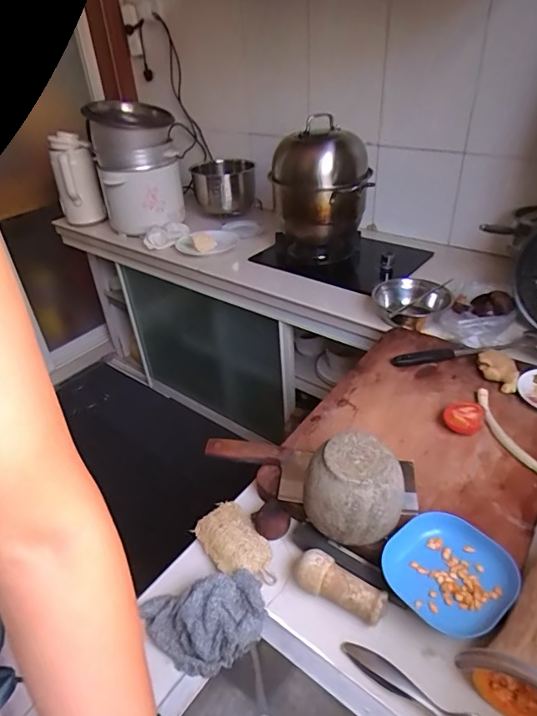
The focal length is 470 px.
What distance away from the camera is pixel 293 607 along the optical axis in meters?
0.548

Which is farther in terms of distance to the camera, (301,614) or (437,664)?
(301,614)

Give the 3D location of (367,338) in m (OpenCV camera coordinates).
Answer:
(0.232, -0.046, 1.094)

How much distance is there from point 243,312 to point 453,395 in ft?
2.525

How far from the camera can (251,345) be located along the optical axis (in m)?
1.484

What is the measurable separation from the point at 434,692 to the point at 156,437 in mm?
1550

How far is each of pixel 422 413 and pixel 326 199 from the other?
687 mm

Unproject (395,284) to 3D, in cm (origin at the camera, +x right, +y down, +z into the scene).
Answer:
(30.1, -17.3, 110.2)

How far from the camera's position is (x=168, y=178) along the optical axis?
5.231 feet

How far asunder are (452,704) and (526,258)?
2.594 ft

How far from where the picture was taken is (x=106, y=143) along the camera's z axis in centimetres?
150.5

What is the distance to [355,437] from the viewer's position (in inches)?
22.83

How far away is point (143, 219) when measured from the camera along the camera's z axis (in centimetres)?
154.3

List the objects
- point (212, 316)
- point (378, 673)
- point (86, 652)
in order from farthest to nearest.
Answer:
point (212, 316)
point (378, 673)
point (86, 652)

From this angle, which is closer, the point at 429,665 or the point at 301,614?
the point at 429,665

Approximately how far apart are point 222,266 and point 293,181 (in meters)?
0.351

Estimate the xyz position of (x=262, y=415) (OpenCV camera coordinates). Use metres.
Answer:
(-0.022, 0.201, 1.637)

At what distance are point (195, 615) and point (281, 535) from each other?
153mm

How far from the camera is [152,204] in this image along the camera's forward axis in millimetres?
1547

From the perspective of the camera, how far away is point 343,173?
1227 mm

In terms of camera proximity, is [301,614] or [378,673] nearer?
[378,673]

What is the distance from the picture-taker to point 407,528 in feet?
1.860

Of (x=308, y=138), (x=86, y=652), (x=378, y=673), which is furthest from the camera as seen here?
(x=308, y=138)
